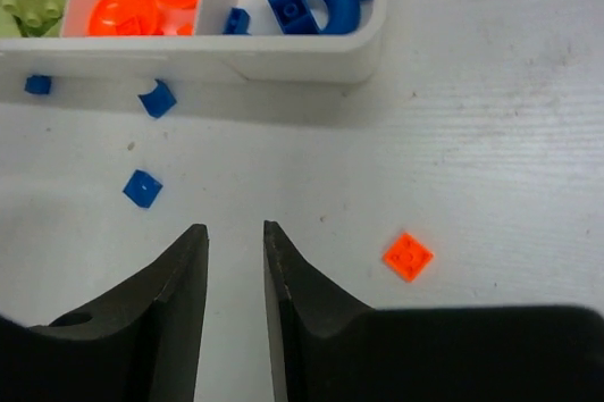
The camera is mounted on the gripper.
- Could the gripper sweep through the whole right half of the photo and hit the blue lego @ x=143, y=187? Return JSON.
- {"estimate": "no"}
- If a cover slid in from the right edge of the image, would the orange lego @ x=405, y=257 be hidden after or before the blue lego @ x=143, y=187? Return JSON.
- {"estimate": "before"}
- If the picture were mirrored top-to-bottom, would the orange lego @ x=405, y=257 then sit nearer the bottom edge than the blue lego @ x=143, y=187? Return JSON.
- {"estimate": "no"}
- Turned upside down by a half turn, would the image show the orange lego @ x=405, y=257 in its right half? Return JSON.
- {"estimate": "no"}
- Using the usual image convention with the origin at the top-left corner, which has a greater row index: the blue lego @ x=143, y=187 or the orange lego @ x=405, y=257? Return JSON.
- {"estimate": "the orange lego"}
